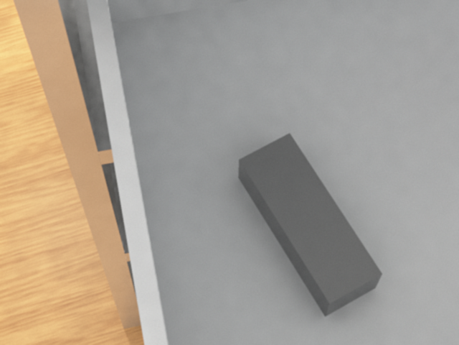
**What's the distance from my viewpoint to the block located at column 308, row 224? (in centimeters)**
47.9 centimeters

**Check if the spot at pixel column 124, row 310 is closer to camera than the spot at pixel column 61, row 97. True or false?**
False

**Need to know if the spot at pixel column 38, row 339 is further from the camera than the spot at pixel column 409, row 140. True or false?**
True

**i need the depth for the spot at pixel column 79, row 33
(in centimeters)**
54.8 centimeters

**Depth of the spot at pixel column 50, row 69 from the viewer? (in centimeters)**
43.7 centimeters

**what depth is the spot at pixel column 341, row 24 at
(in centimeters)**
54.8 centimeters

